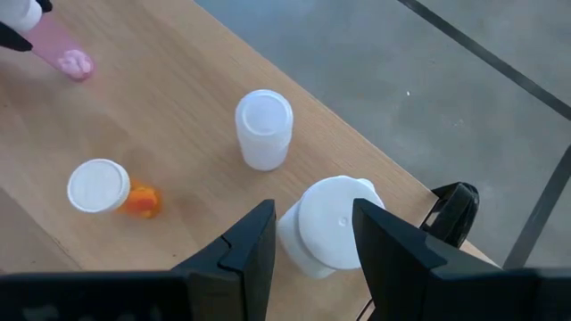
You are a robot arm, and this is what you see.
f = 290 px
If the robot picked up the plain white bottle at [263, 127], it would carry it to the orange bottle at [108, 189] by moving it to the left in the frame.
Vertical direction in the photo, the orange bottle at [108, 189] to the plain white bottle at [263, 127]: up.
